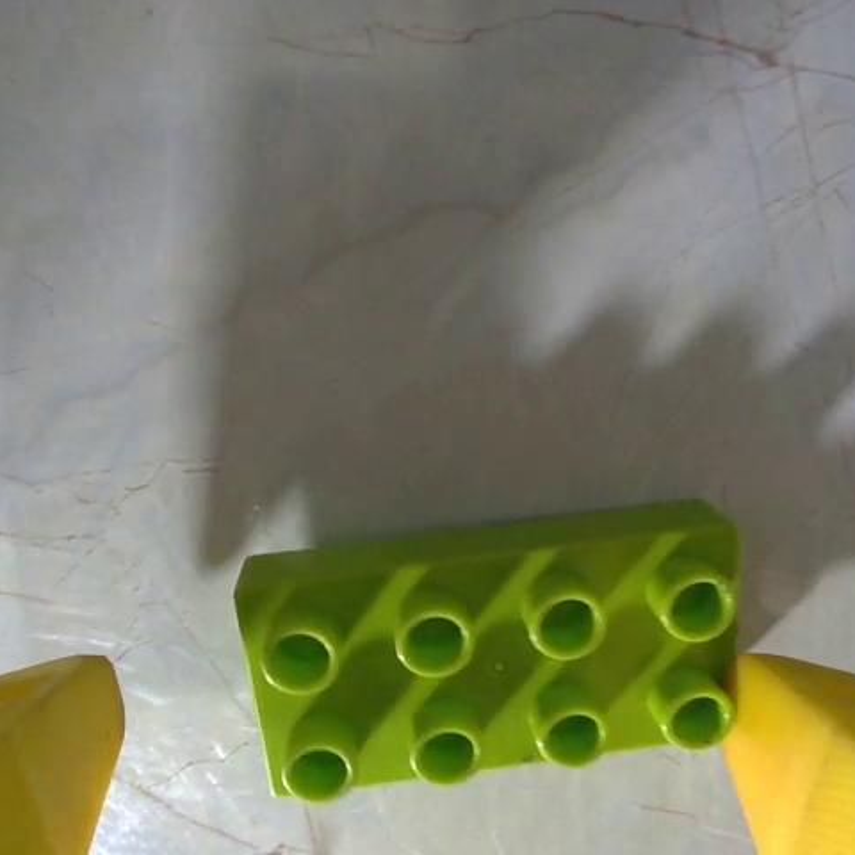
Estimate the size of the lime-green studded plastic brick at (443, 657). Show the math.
Real span ≈ 6.0 cm
Edges: (254, 682), (733, 621)
Span in the image = √((733 - 254)² + (682 - 621)²) = 483 px
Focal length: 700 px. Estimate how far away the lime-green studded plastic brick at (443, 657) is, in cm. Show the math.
Distance from the camera = focal length · real span / span in the image = 700 · 6.0 / 483 = 8.7 cm
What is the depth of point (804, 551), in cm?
9.8
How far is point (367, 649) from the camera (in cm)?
8.8
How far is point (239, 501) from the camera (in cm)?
9.7
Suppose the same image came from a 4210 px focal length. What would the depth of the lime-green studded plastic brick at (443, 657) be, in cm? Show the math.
Distance from the camera = focal length · real span / span in the image = 4210 · 6.0 / 483 = 52.3 cm
